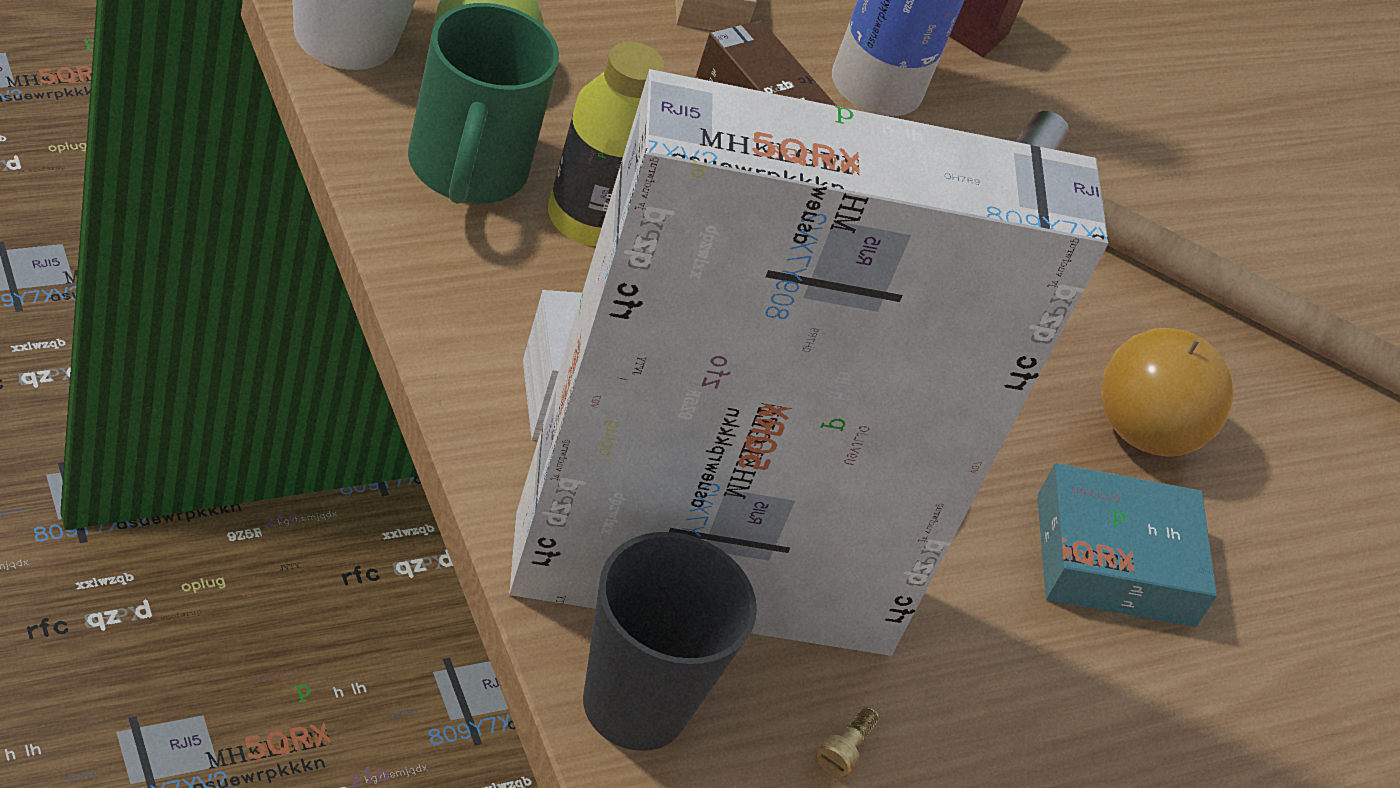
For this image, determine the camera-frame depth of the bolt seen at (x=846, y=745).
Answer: It's 1.12 metres away.
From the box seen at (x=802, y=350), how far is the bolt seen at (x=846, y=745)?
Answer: Looks like 0.21 metres.
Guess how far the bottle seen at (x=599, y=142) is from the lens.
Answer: Depth: 1.27 metres.
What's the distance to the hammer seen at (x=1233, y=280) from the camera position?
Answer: It's about 1.41 metres away.
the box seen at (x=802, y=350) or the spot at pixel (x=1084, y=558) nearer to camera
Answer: The box seen at (x=802, y=350).
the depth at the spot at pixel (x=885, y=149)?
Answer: Roughly 0.97 metres.
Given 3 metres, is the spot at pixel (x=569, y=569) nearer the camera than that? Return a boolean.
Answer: True
